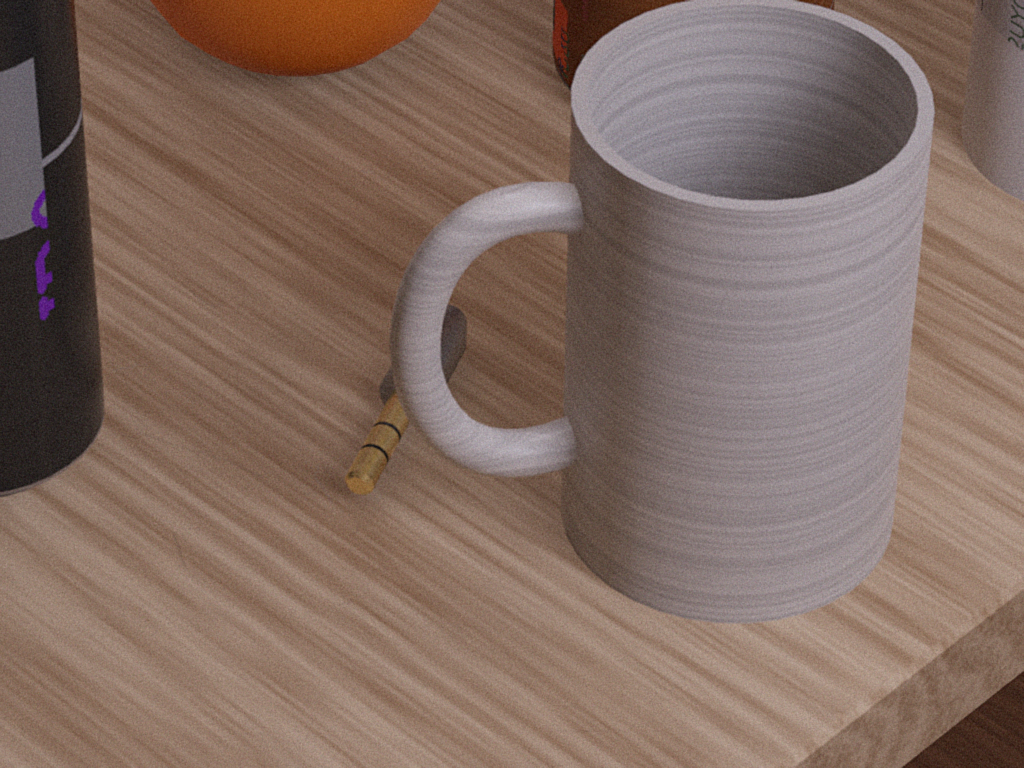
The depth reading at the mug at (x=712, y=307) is 72.4 cm.
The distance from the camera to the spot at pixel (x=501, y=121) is 90.4 cm.
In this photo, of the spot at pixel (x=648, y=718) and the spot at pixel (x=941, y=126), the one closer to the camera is the spot at pixel (x=648, y=718).
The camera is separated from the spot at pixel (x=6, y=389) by 77.9 cm.
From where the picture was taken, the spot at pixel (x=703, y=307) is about 72.4 cm away.
